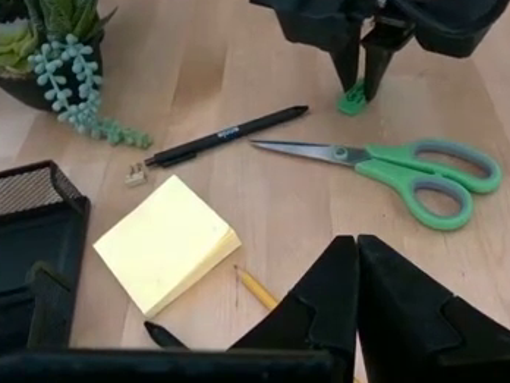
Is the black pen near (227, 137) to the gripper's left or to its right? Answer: left
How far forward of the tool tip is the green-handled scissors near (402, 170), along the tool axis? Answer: Roughly 0.231 meters ahead of the tips.
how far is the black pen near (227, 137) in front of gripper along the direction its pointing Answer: Still 0.291 meters.
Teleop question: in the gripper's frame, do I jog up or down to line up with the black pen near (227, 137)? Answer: To aim directly at the black pen near (227, 137), the end effector must shift, in its own frame, down.
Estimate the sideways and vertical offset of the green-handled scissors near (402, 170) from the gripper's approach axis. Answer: In the gripper's own frame, pointing the fingers straight at the green-handled scissors near (402, 170) calls for a shift of 0.056 meters to the right and 0.059 meters down.
